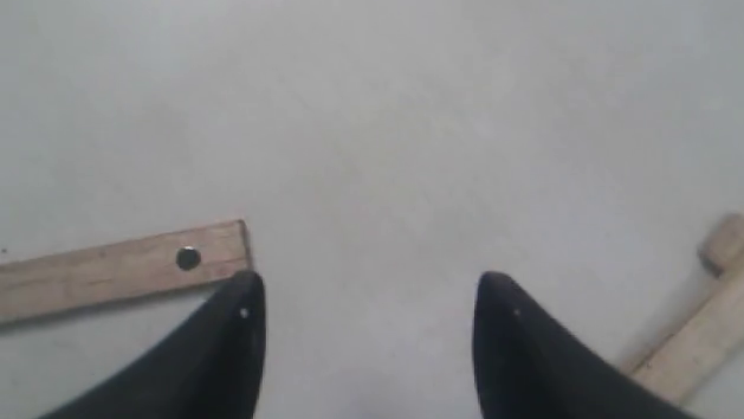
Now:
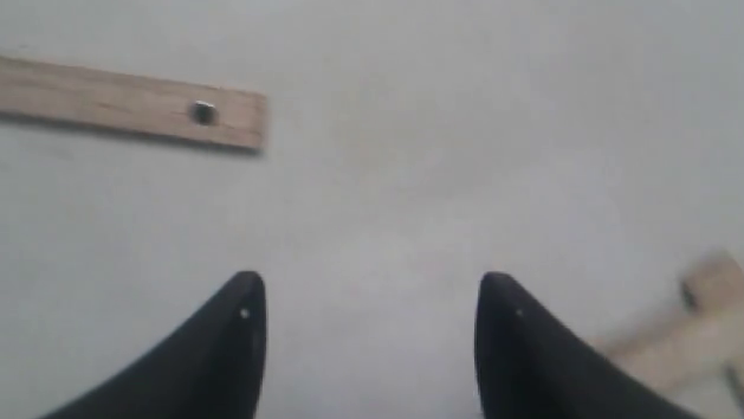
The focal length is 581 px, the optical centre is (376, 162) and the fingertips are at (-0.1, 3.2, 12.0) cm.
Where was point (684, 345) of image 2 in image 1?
[722, 311]
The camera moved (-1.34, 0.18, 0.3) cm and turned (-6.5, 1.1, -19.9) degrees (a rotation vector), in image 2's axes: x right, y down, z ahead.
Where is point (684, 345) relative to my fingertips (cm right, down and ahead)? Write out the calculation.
In image 1: (722, 311)
Lens distortion: small
Corrected for the turn = (722, 311) rotated by (6.5, -1.1, 19.9) degrees = (639, 344)
Disparity in x = 639 - 684 = -45 px
Pixels from centre = 639 - 376 = 263 px
Depth = (focal length · move right - pixels from centre · move ahead) / disparity = (581 · (-1.34) - 263 · 0.3) / (-45) = (-778.54 - 78.9) / (-45) = -857.44 / (-45) = 19.1 cm
Right of the camera ≈ 10.0 cm
Down from the camera ≈ 5.9 cm
From the fingertips = (right, down, depth) - fingertips = (10.0, 5.9, 19.1) - (-0.1, 3.2, 12.0) = (10.1, 2.7, 7.1) cm
If I closed now, would that point be between the fingertips? no
